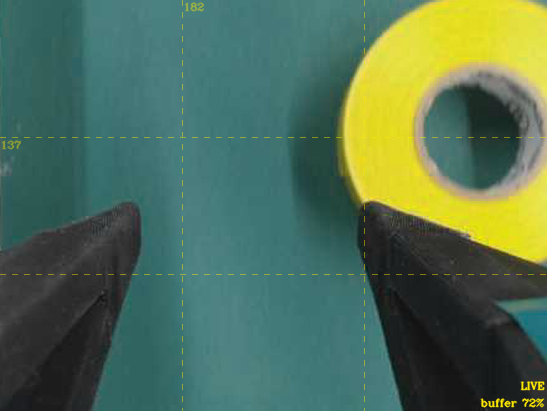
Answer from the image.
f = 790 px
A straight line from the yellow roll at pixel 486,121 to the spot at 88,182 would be 11.7 centimetres long.
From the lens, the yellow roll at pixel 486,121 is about 23.3 centimetres away.
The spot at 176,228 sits 22.8 centimetres from the camera.
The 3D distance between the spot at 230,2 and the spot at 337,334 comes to 10.1 centimetres.
